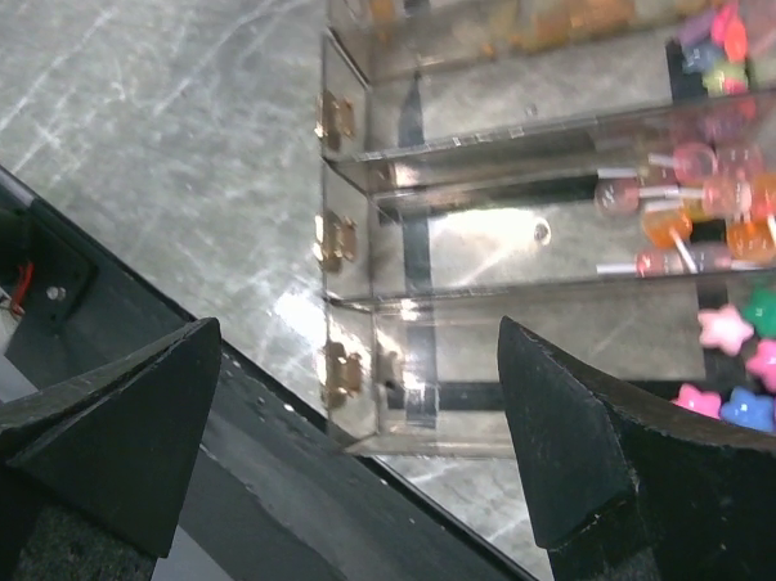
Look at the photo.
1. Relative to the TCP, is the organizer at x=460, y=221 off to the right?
Yes.
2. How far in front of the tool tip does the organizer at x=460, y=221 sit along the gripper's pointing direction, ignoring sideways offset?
Around 0.146 m.
